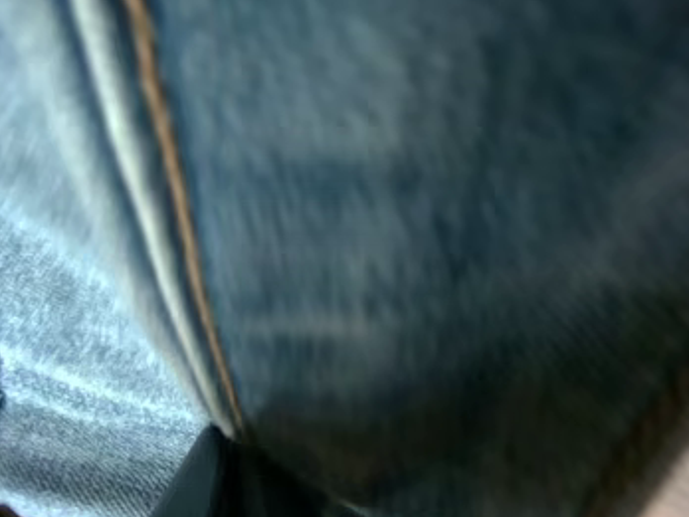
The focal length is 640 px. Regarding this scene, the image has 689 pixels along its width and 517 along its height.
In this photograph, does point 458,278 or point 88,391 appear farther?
point 88,391

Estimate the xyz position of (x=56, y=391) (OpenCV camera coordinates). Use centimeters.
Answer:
(-5.2, 2.4, 11.0)

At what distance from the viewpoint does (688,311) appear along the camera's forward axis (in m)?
0.08

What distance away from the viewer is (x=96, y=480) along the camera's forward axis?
0.394 feet

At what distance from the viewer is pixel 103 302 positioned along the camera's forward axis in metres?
0.10

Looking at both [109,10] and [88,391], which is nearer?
[109,10]

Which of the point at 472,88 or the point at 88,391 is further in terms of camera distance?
the point at 88,391

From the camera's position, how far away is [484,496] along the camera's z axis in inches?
4.16

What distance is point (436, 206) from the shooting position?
0.08 m

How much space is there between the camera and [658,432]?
3.67 inches

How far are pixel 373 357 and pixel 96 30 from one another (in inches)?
2.22

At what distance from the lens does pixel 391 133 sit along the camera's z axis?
74 mm

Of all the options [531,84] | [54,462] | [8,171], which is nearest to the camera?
[531,84]

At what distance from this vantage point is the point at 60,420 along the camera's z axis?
0.12 metres

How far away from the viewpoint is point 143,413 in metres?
0.11

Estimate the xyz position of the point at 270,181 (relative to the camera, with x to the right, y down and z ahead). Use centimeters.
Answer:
(-0.9, -1.0, 8.0)

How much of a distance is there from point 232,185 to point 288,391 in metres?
0.03

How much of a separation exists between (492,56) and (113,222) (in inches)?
2.14

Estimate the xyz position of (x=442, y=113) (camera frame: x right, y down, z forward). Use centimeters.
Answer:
(1.0, -1.6, 7.2)

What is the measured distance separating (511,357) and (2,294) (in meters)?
0.08

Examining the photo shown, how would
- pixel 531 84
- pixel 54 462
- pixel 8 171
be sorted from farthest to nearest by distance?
pixel 54 462 > pixel 8 171 > pixel 531 84

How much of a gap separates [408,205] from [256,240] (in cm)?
2.0

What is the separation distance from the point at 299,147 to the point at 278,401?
40 mm
